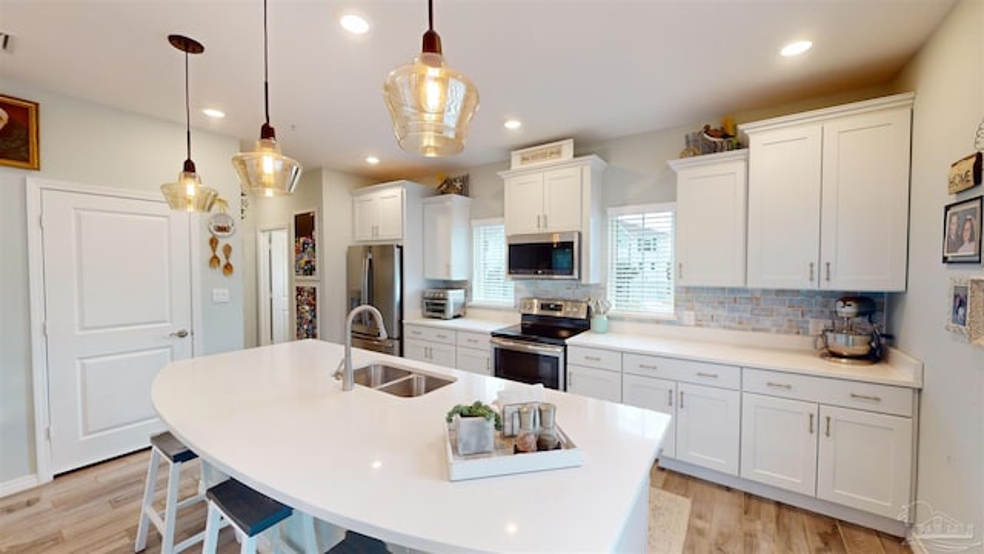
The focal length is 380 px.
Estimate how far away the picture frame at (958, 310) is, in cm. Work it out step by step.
Opposite edges: (960, 277), (956, 333)
True size ~ 23.7 cm
Size in pixels = sqrt((960 - 956)**2 + (333 - 277)**2) = 56 px
Depth = focal length * true size / size in pixels = 380 * 23.7 / 56 = 160.8 cm
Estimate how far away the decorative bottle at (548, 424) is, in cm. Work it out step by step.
Opposite edges: (547, 402), (547, 451)
True size ~ 15.2 cm
Size in pixels = 451 - 402 = 49 px
Depth = focal length * true size / size in pixels = 380 * 15.2 / 49 = 117.9 cm
